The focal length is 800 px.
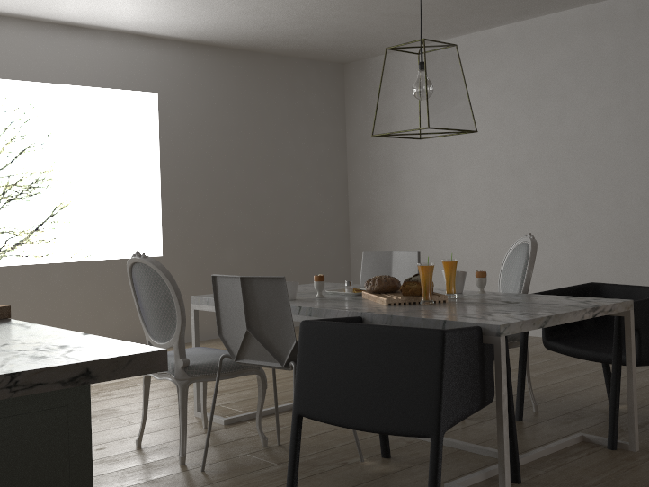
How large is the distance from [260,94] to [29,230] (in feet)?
7.25

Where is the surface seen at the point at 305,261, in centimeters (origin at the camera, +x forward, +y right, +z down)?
(709, -17, 16)

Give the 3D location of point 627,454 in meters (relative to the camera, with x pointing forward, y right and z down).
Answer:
(3.11, 1.15, 0.80)

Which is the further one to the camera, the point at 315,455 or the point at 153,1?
the point at 153,1

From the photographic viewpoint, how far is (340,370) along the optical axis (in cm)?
262

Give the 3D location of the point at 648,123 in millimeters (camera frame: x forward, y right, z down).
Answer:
(5317, 2147, -797)

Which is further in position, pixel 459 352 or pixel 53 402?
pixel 459 352

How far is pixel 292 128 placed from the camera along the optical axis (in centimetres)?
698

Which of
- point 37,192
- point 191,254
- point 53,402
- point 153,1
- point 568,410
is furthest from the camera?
point 191,254

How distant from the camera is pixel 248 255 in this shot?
6.66 m

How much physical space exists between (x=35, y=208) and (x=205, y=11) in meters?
1.94

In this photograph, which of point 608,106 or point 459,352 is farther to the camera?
point 608,106

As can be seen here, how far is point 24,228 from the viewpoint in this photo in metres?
5.79

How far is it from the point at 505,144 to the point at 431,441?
4.14 metres

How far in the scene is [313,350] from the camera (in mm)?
2697

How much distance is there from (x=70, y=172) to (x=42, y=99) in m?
0.59

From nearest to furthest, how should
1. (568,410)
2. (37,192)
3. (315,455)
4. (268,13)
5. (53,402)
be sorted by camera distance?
1. (53,402)
2. (315,455)
3. (568,410)
4. (268,13)
5. (37,192)

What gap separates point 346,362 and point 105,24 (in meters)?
3.92

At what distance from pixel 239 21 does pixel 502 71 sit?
2.06 meters

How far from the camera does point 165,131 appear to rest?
6.12 m

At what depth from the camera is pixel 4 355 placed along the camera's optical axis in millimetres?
1344

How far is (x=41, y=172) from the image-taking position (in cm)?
587

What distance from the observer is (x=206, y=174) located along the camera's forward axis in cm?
637
